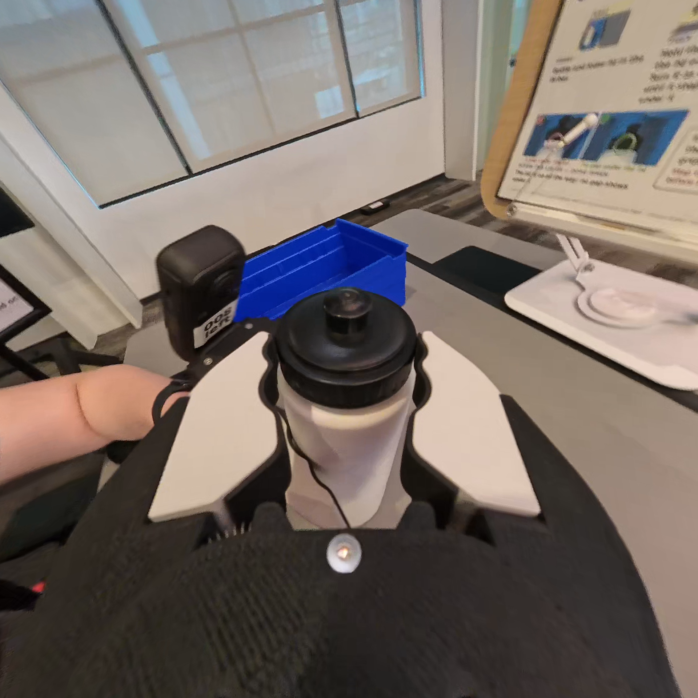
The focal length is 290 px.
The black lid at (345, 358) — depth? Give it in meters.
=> 0.117m
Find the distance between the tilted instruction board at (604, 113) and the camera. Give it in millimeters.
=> 262mm
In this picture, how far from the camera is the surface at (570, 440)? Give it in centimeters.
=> 27.6cm
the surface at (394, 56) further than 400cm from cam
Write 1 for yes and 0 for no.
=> 0
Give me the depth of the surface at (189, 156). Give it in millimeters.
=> 2270mm
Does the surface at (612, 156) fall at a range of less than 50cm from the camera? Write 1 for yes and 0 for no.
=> 1
